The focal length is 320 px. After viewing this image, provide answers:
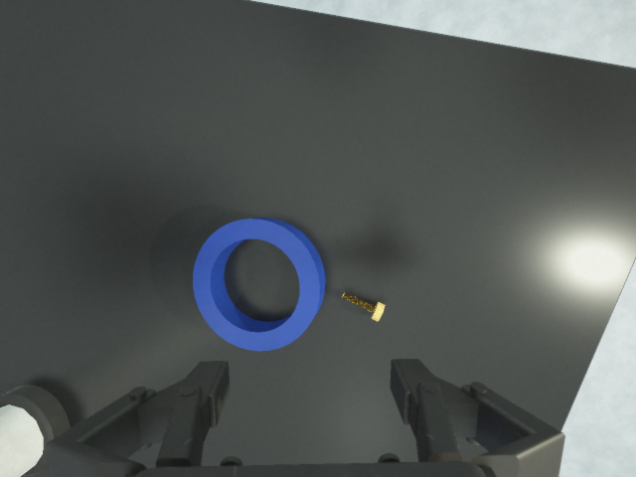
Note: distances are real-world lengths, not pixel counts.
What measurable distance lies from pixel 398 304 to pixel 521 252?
0.10m

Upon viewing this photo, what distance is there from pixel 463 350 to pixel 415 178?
0.14 meters

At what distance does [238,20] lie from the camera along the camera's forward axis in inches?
10.26

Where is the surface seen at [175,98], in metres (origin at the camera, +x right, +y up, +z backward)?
(-0.124, 0.121, -0.278)

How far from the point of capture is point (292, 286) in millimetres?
274

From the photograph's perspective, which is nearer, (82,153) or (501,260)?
(501,260)

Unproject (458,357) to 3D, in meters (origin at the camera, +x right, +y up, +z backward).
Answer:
(0.111, -0.094, -0.253)

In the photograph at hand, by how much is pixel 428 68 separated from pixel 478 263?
0.493 ft

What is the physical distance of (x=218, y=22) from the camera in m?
0.26

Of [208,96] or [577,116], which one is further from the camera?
[208,96]

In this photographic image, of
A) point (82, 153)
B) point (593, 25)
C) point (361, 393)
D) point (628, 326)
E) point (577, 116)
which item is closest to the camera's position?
point (577, 116)

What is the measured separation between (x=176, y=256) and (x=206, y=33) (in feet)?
0.63

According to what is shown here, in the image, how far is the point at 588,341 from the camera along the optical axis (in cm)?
23.4

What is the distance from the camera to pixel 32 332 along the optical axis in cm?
33.7

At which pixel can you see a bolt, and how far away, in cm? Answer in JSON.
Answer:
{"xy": [367, 306], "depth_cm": 25.4}

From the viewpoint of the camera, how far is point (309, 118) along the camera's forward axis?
25.7 centimetres

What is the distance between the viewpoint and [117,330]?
0.32 m

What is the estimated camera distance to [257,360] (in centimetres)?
28.8
